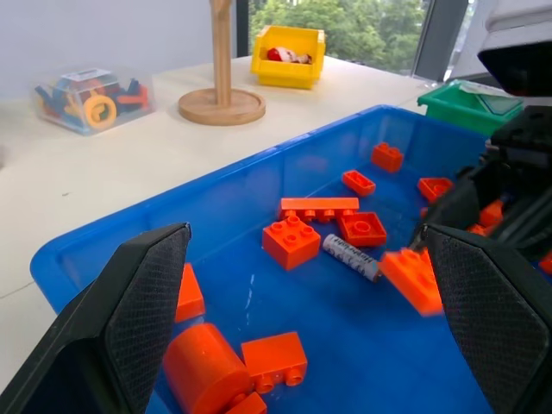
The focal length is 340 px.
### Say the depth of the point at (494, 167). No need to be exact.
Approximately 0.18m

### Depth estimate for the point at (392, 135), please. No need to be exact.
Approximately 0.37m

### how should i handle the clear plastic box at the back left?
keep it upright and grip it gently by its sides so the stuff inside doesn't spill.

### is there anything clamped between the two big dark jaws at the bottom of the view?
no, they're spread wide open and don't look like they're gripping anything.

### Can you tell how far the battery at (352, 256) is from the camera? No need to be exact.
Approximately 0.24m

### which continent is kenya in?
africa

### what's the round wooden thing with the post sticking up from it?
it looks like a wooden stand with a round base and an upright post.

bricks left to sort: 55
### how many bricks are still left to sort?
55 bricks

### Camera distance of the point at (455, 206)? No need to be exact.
Approximately 0.18m

